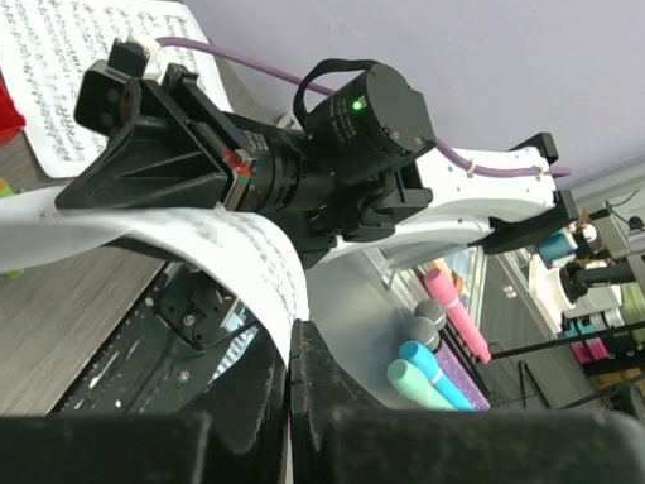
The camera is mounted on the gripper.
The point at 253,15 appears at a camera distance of 75 cm.
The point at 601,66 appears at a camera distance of 66 cm.
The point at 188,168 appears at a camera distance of 28 cm.
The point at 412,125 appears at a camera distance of 33 cm.
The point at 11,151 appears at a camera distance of 46 cm.
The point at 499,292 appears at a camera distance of 129 cm.
